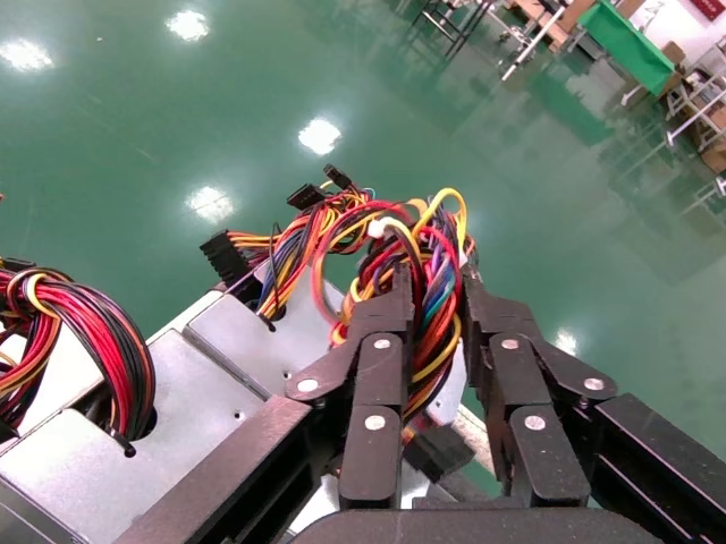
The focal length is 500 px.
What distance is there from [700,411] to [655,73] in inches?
124.31

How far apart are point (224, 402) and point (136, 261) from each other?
121.8 centimetres

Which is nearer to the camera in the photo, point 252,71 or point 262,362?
point 262,362

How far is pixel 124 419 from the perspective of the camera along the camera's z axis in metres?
0.199

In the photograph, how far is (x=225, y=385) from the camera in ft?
0.760

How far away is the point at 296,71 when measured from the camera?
2.156 m

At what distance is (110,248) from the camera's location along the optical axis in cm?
130.8

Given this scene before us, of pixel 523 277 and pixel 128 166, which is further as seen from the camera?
pixel 523 277

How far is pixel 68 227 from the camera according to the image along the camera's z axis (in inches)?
50.58

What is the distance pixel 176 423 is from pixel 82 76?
1683 mm

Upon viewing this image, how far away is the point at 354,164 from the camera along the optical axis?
1997mm

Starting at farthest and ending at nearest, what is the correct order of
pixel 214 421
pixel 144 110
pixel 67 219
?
pixel 144 110, pixel 67 219, pixel 214 421

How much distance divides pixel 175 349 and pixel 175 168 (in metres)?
1.449

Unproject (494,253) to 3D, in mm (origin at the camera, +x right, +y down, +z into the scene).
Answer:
(568, -80, 2103)

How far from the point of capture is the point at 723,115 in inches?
166.81

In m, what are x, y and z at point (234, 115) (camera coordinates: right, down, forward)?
(-0.456, -0.561, 1.812)

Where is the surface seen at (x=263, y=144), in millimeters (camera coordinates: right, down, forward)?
(-351, -457, 1809)

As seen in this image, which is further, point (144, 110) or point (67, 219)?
point (144, 110)

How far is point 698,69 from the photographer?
447.9 centimetres

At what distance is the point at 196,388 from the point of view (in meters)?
0.225

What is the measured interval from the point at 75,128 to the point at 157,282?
52.7 centimetres

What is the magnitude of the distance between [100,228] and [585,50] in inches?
181.88

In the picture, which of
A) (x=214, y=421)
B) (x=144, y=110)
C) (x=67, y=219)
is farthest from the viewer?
(x=144, y=110)
